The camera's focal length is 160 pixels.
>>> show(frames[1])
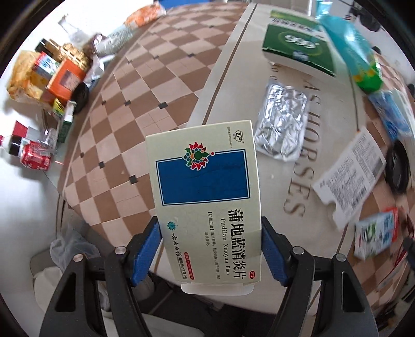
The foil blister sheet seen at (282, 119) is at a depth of 18.0cm.
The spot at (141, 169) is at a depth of 21.5cm.
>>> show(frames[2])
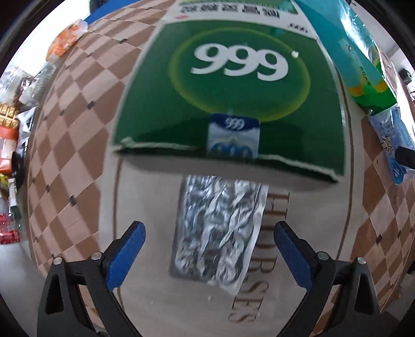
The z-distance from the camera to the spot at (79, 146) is 59.4cm.
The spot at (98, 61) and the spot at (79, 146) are 59.5cm apart.
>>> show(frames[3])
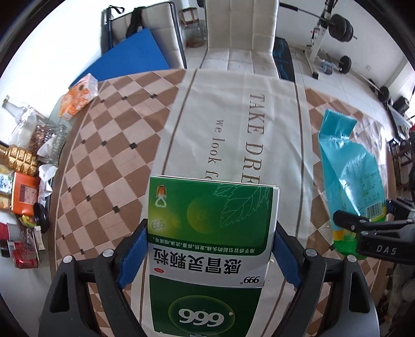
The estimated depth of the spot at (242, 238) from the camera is 9.2cm.
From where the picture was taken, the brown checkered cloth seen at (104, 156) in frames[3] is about 27.4cm away.
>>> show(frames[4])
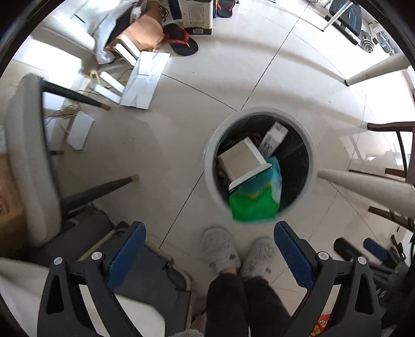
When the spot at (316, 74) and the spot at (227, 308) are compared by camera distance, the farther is the spot at (316, 74).
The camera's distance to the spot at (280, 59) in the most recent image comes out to 50.5cm.
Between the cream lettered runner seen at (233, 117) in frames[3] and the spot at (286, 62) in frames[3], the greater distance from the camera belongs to the spot at (286, 62) in frames[3].
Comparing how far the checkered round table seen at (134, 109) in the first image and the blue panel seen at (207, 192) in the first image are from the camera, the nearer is the blue panel.
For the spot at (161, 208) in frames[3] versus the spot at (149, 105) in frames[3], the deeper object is the spot at (149, 105) in frames[3].
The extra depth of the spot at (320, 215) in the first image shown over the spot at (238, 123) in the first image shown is 6.2cm.
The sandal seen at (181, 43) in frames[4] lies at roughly 47.2cm from the camera.
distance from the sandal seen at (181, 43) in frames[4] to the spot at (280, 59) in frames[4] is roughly 42.3cm
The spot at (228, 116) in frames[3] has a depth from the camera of 26.6cm.
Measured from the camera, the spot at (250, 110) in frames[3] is 26.6cm away.
